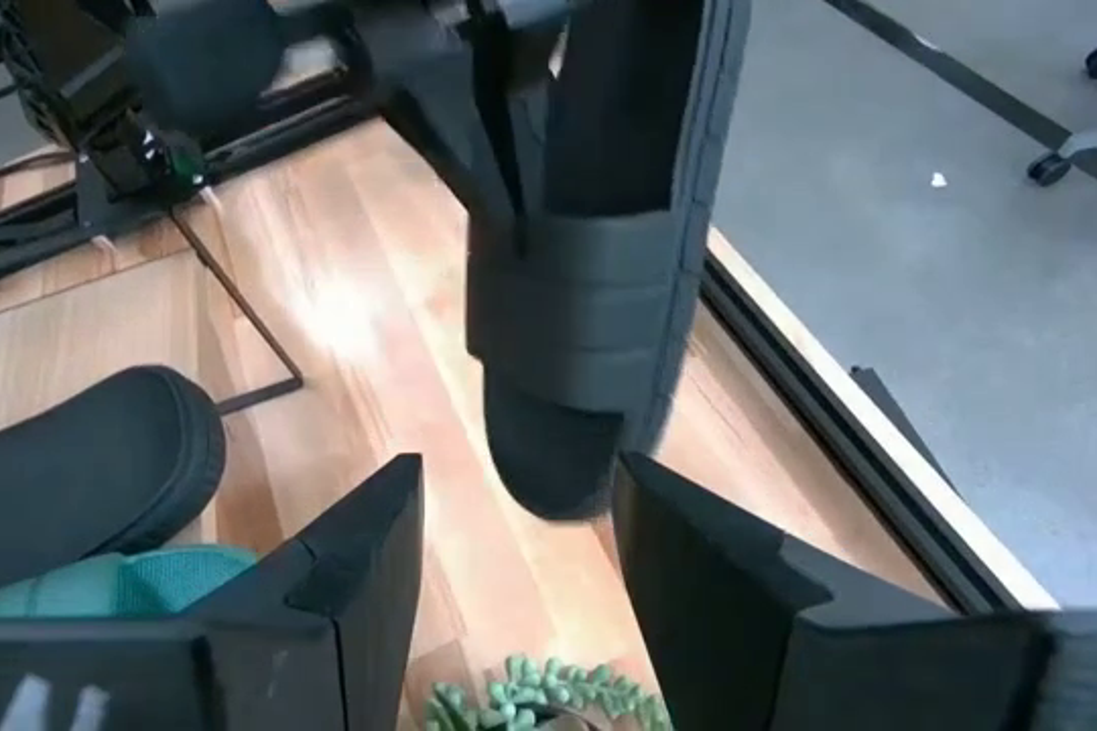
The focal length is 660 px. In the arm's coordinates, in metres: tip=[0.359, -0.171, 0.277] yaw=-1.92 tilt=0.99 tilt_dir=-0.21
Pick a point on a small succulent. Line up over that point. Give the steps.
Small succulent: at (553, 687)
Where the gripper would land: (591, 718)
Gap right in the image ~ -0.017 m
Gap up in the image ~ 0.013 m
Image right, in the arm's axes = (cos(yaw), sin(yaw)) = (cos(-1.92), sin(-1.92)) = (-0.342, -0.940)
Image up, in the arm's axes = (-sin(yaw), cos(yaw)) = (0.940, -0.342)
Move = gap right * image right + gap up * image up = -0.017 * (-0.342, -0.940) + 0.013 * (0.940, -0.342) = (0.018, 0.012) m
New position = tip + move = (0.359, -0.171) + (0.018, 0.012) = (0.377, -0.159) m
Length of the move = sqrt(0.018**2 + 0.012**2) = 0.022 m
Already lined up (within 0.02 m)? 0.022 >= 0.02, so no
